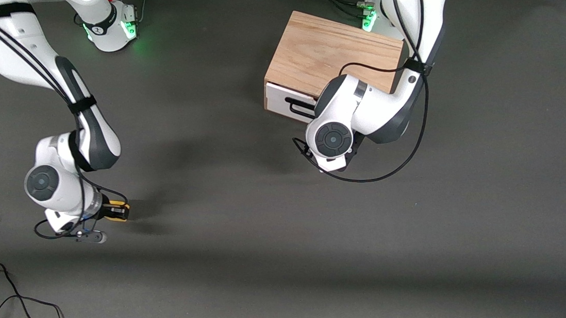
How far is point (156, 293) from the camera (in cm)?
96.9
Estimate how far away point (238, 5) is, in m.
1.307
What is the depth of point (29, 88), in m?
1.229
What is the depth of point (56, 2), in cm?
136.3
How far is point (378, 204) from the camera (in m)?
1.027
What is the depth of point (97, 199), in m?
0.792
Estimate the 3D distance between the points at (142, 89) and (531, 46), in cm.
139.6
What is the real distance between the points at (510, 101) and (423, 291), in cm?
70.4
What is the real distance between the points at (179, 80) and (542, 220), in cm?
121.6
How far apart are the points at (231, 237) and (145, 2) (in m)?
0.971
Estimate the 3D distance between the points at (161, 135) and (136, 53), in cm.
35.6
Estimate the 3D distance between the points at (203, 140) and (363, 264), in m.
0.619
